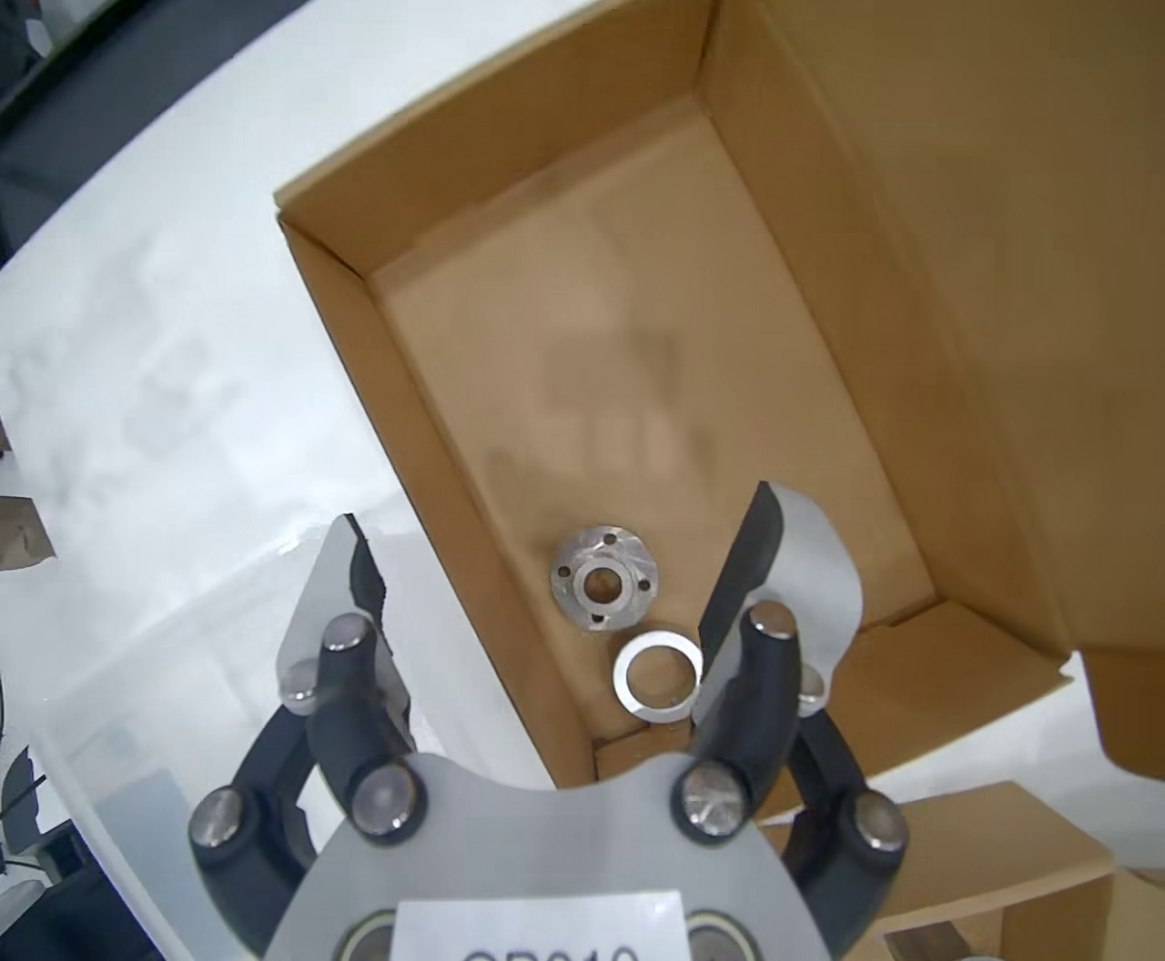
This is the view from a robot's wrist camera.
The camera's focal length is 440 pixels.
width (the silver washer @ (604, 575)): 5cm
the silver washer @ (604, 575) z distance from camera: 23cm
